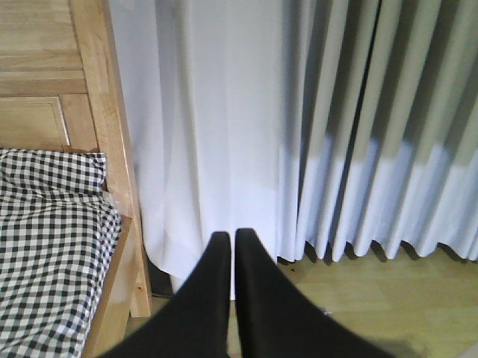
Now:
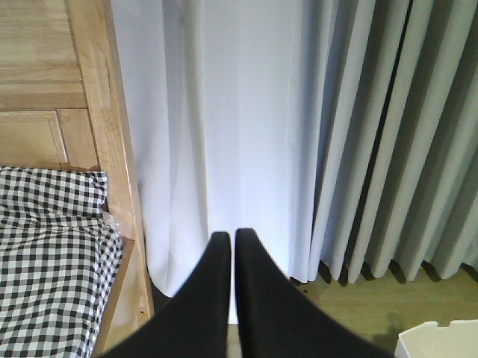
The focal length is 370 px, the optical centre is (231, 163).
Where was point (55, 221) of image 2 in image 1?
[59, 198]
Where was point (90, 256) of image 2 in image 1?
[93, 226]
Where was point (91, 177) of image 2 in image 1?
[91, 158]
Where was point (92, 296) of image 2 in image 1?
[95, 260]
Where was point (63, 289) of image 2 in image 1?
[69, 252]
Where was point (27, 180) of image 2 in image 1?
[32, 160]
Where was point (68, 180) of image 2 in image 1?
[70, 160]
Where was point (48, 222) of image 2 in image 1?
[53, 198]
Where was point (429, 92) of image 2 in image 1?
[402, 79]
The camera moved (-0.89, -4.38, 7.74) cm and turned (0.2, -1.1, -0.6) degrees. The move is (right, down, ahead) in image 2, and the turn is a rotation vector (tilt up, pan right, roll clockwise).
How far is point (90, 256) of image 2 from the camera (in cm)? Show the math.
Same point in image 1: (93, 226)
Lens distortion: small
Corrected for the turn = (93, 226) rotated by (-0.2, 1.1, 0.6) degrees = (100, 225)
Disparity in y = 225 − 256 = -31 px
Pixels from centre = 225 − 163 = 62 px
Depth = (focal length × move down − pixels from centre × move ahead) / disparity = (370 × (-4.38) − 62 × 7.74) / (-31) = (-1620.6 − 479.88) / (-31) = -2100.48 / (-31) = 67.8 cm
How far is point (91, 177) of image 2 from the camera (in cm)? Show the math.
Same point in image 1: (91, 158)
Lens distortion: small
Corrected for the turn = (91, 158) rotated by (-0.2, 1.1, 0.6) degrees = (99, 158)
Disparity in y = 158 − 177 = -19 px
Pixels from centre = 158 − 163 = -5 px
Depth = (focal length × move down − pixels from centre × move ahead) / disparity = (370 × (-4.38) − (-5) × 7.74) / (-19) = (-1620.6 − (-38.7)) / (-19) = -1581.9 / (-19) = 83.3 cm
